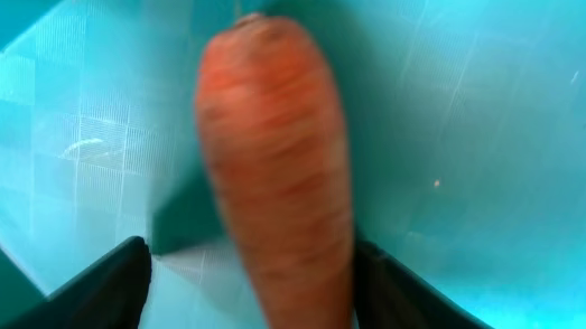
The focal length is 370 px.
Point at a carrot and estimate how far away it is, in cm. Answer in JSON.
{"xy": [269, 114], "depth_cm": 7.4}
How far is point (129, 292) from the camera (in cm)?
8.0
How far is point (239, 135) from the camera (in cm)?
7.6
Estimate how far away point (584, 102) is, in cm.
8.0
